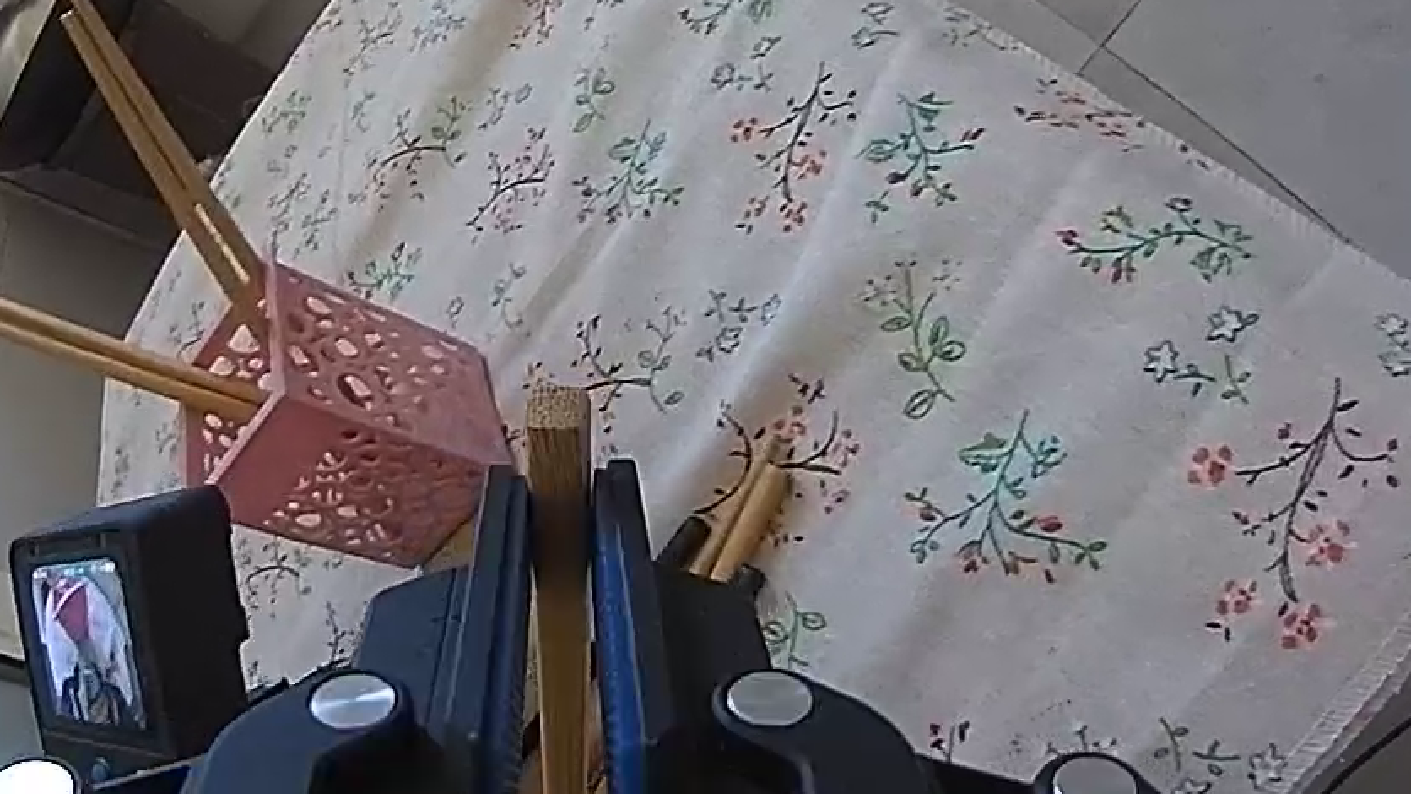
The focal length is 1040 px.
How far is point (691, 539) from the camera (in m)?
0.307
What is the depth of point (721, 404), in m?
0.321
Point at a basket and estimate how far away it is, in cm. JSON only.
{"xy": [368, 451], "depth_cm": 34.9}
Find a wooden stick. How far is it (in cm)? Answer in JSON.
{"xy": [556, 421], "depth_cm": 11.6}
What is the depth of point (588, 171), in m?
0.417
